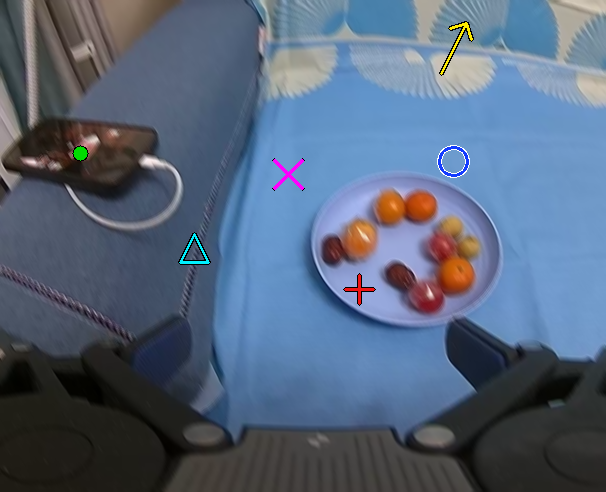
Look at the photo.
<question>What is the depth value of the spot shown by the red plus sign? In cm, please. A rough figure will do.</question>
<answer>39 centimeters.</answer>
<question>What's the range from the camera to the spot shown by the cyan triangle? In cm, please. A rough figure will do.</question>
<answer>38 centimeters.</answer>
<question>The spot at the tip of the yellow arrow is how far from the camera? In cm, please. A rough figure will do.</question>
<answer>60 centimeters.</answer>
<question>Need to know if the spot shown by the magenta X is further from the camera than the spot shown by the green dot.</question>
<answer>Yes.</answer>
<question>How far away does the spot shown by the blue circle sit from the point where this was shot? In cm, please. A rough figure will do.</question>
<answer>49 centimeters.</answer>
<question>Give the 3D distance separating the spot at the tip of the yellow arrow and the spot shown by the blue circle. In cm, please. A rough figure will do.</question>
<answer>33 centimeters.</answer>
